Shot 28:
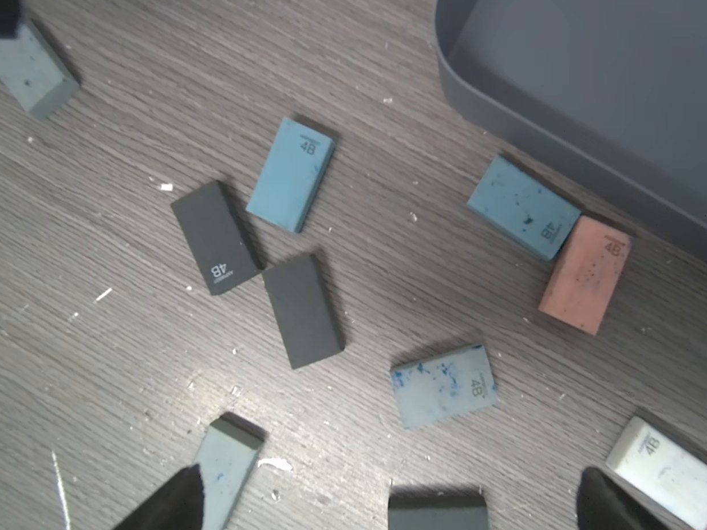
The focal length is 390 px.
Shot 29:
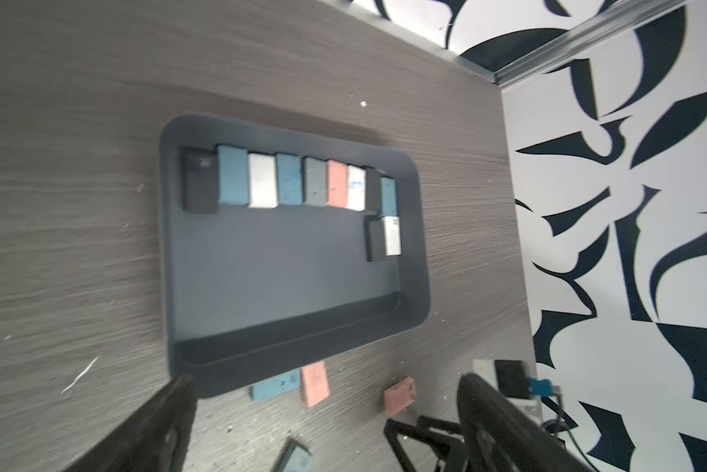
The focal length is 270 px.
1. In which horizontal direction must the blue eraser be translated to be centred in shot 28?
left
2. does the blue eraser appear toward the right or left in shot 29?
left
